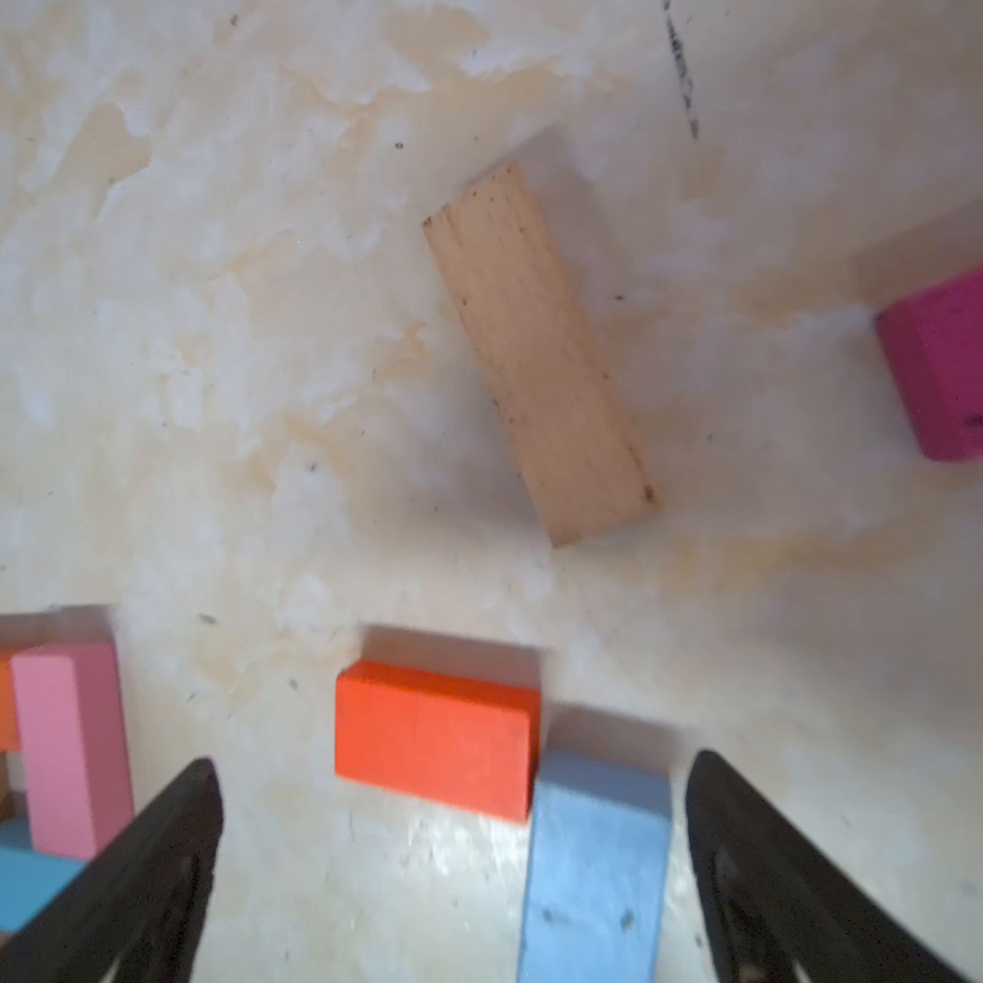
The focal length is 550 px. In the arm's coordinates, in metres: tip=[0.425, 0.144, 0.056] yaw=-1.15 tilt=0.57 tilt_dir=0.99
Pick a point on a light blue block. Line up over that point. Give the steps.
Light blue block: pixel (604, 807)
Spot straight below the gripper: (491, 724)
Offset right in the picture ≈ 0.025 m
Offset up in the picture ≈ -0.012 m
Picture right, in the arm's axes = (cos(yaw), sin(yaw)) = (cos(-1.15), sin(-1.15)) = (0.408, -0.913)
Picture up, in the arm's axes = (-sin(yaw), cos(yaw)) = (0.913, 0.408)
Move = offset right × picture right + offset up × picture up = 0.025 × (0.408, -0.913) + (-0.012) × (0.913, 0.408) = (-0.001, -0.028) m
Goal = tip + move = (0.425, 0.144) + (-0.001, -0.028) = (0.424, 0.116) m
Distance to move = √((-0.001)² + (-0.028)²) = 0.028 m
Already lined up (within 0.02 m)? 0.028 ≥ 0.02, so no
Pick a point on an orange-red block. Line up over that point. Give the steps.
Orange-red block: pixel (440, 739)
Spot straight below the gripper: (491, 724)
Offset right in the picture ≈ -0.012 m
Offset up in the picture ≈ -0.005 m
Picture right, in the arm's axes = (cos(yaw), sin(yaw)) = (cos(-1.15), sin(-1.15)) = (0.408, -0.913)
Picture up, in the arm's axes = (-sin(yaw), cos(yaw)) = (0.913, 0.408)
Move = offset right × picture right + offset up × picture up = -0.012 × (0.408, -0.913) + (-0.005) × (0.913, 0.408) = (-0.009, 0.009) m
Goal = tip + move = (0.425, 0.144) + (-0.009, 0.009) = (0.416, 0.153) m
Distance to move = √((-0.009)² + 0.009²) = 0.013 m
Already lined up (within 0.02 m)? 0.013 < 0.02, so yes
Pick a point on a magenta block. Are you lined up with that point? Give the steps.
Magenta block: pixel (63, 677)
Spot straight below the gripper: (491, 724)
Offset right in the picture ≈ -0.134 m
Offset up in the picture ≈ -0.006 m (measured in the arm's xy plane; from this camera angle, the point appears above the landing spot)
Picture right, in the arm's axes = (cos(yaw), sin(yaw)) = (cos(-1.15), sin(-1.15)) = (0.408, -0.913)
Picture up, in the arm's axes = (-sin(yaw), cos(yaw)) = (0.913, 0.408)
Move = offset right × picture right + offset up × picture up = -0.134 × (0.408, -0.913) + (-0.006) × (0.913, 0.408) = (-0.060, 0.120) m
Goal = tip + move = (0.425, 0.144) + (-0.060, 0.120) = (0.365, 0.264) m
Distance to move = √((-0.060)² + 0.120²) = 0.134 m
Lined up (within 0.02 m)? 0.134 ≥ 0.02, so no
